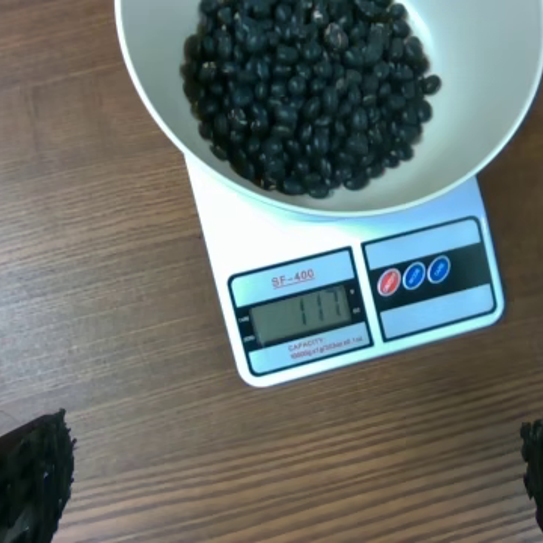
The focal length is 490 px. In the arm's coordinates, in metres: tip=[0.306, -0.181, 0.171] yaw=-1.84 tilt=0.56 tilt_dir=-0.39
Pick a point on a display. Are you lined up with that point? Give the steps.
Display: pixel (290, 317)
Spot straight below the gripper: (284, 367)
Gap right in the image ~ 0.003 m
Gap up in the image ~ 0.027 m
Image right, in the arm's axes = (cos(yaw), sin(yaw)) = (cos(-1.84), sin(-1.84)) = (-0.266, -0.964)
Image up, in the arm's axes = (-sin(yaw), cos(yaw)) = (0.964, -0.266)
Move = gap right * image right + gap up * image up = 0.003 * (-0.266, -0.964) + 0.027 * (0.964, -0.266) = (0.025, -0.010) m
New position = tip + move = (0.306, -0.181) + (0.025, -0.010) = (0.331, -0.191) m
Length of the move = sqrt(0.025**2 + (-0.010)**2) = 0.027 m
Lined up (within 0.02 m)? 0.027 >= 0.02, so no
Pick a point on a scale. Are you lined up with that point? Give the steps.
Scale: pixel (347, 291)
Spot straight below the gripper: (284, 367)
Gap right in the image ~ 0.033 m
Gap up in the image ~ 0.041 m
Image right, in the arm's axes = (cos(yaw), sin(yaw)) = (cos(-1.84), sin(-1.84)) = (-0.266, -0.964)
Image up, in the arm's axes = (-sin(yaw), cos(yaw)) = (0.964, -0.266)
Move = gap right * image right + gap up * image up = 0.033 * (-0.266, -0.964) + 0.041 * (0.964, -0.266) = (0.031, -0.043) m
New position = tip + move = (0.306, -0.181) + (0.031, -0.043) = (0.337, -0.224) m
Length of the move = sqrt(0.031**2 + (-0.043)**2) = 0.053 m
Lined up (within 0.02 m)? 0.053 >= 0.02, so no
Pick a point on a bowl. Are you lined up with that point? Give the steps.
Bowl: pixel (481, 35)
Spot straight below the gripper: (284, 367)
Gap right in the image ~ 0.088 m
Gap up in the image ~ 0.159 m
Image right, in the arm's axes = (cos(yaw), sin(yaw)) = (cos(-1.84), sin(-1.84)) = (-0.266, -0.964)
Image up, in the arm's axes = (-sin(yaw), cos(yaw)) = (0.964, -0.266)
Move = gap right * image right + gap up * image up = 0.088 * (-0.266, -0.964) + 0.159 * (0.964, -0.266) = (0.130, -0.127) m
New position = tip + move = (0.306, -0.181) + (0.130, -0.127) = (0.436, -0.308) m
Length of the move = sqrt(0.130**2 + (-0.127)**2) = 0.182 m
Lined up (within 0.02 m)? 0.182 >= 0.02, so no
